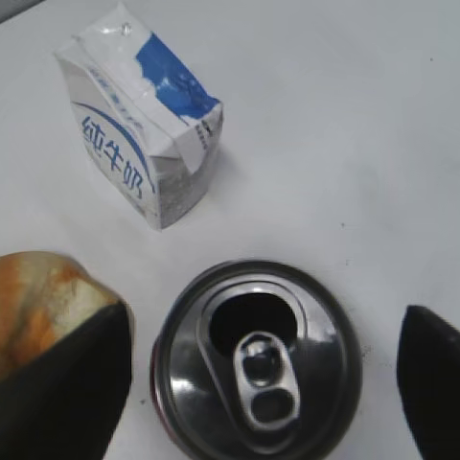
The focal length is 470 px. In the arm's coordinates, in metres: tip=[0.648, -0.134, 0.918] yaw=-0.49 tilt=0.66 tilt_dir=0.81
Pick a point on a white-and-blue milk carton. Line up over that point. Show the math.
White-and-blue milk carton: at (139, 134)
Going straight down, the gripper lands at: (264, 343)
Gap right in the picture ≈ -0.039 m
Gap up in the picture ≈ 0.079 m
Picture right, in the arm's axes = (cos(yaw), sin(yaw)) = (cos(-0.49), sin(-0.49)) = (0.882, -0.471)
Picture up, in the arm's axes = (-sin(yaw), cos(yaw)) = (0.471, 0.882)
Move = gap right × picture right + gap up × picture up = -0.039 × (0.882, -0.471) + 0.079 × (0.471, 0.882) = (0.003, 0.088) m
Goal = tip + move = (0.648, -0.134) + (0.003, 0.088) = (0.651, -0.046) m
Length of the move = √(0.003² + 0.088²) = 0.088 m
Lined up to begin with (within 0.02 m)? 0.088 ≥ 0.02, so no
